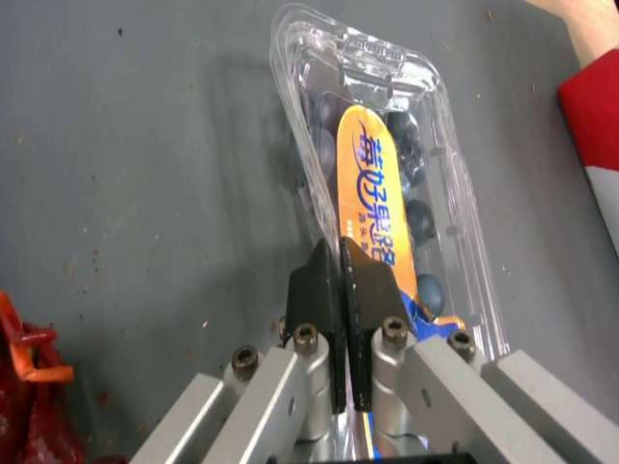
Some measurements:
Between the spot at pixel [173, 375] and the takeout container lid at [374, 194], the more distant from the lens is the takeout container lid at [374, 194].
